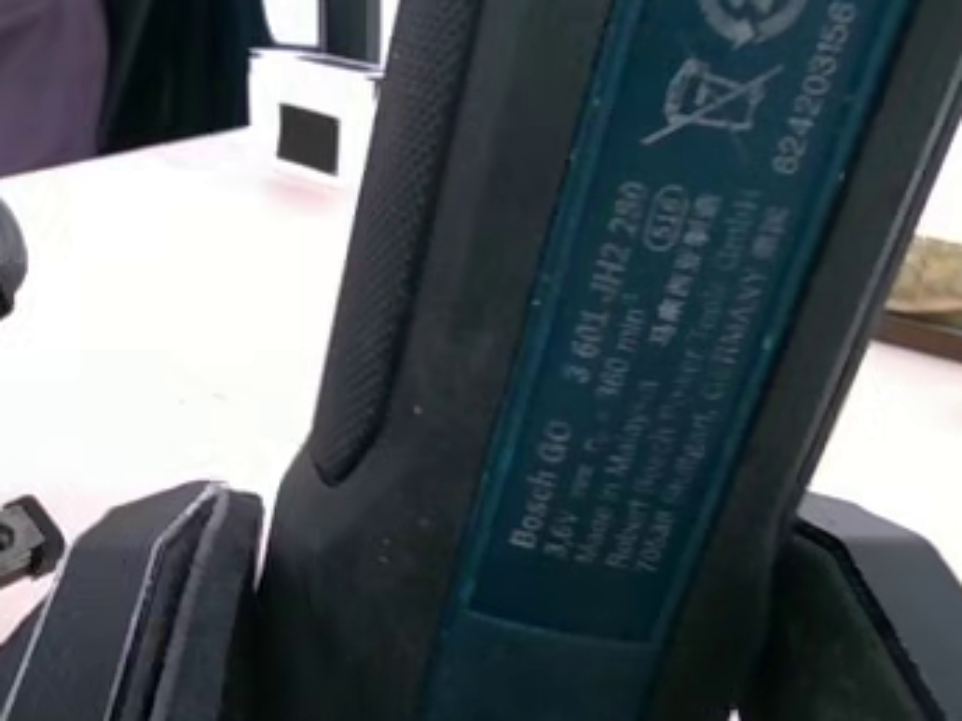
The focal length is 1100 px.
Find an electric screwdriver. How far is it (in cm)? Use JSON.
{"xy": [694, 34], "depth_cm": 5.8}
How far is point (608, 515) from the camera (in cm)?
6.6
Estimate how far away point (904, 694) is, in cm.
6.3
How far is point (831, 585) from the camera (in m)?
0.071
